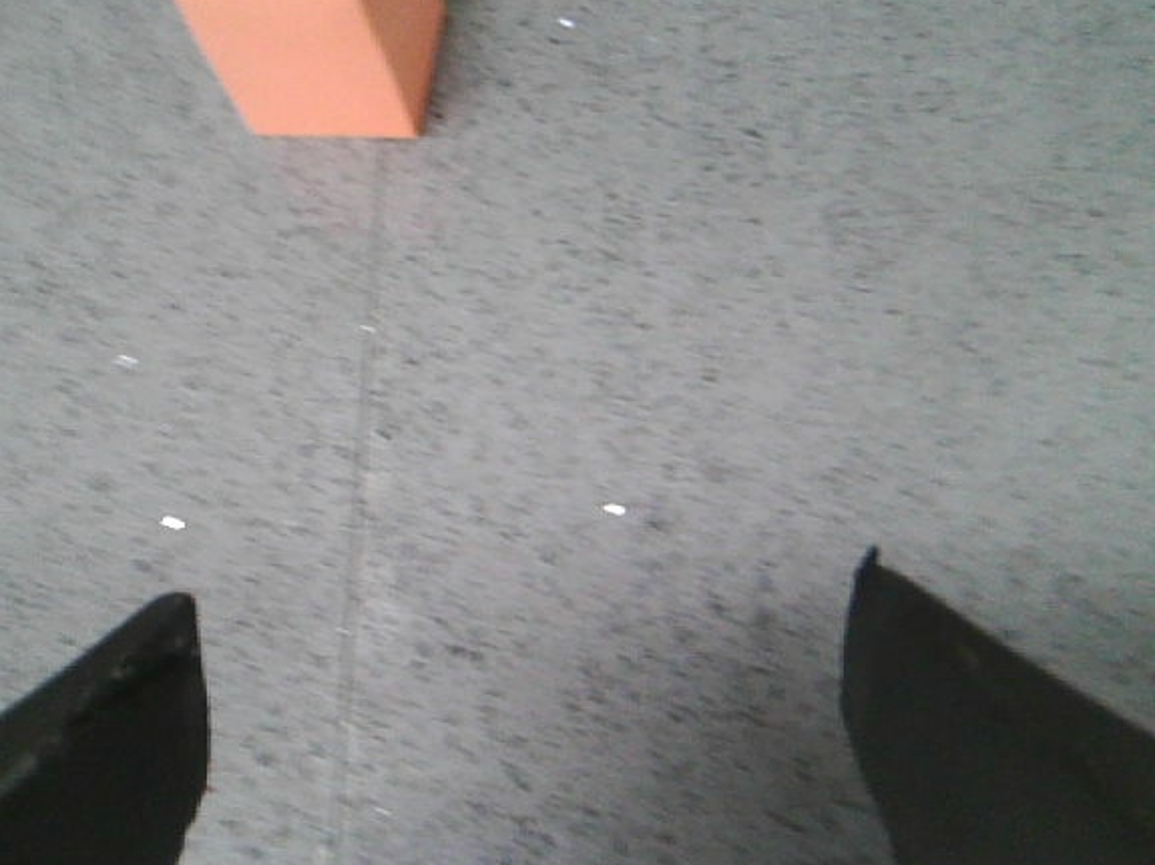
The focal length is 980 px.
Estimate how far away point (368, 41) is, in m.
0.29
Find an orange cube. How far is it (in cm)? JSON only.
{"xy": [314, 19], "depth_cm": 29.0}
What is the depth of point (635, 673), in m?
0.24
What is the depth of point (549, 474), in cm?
27.1
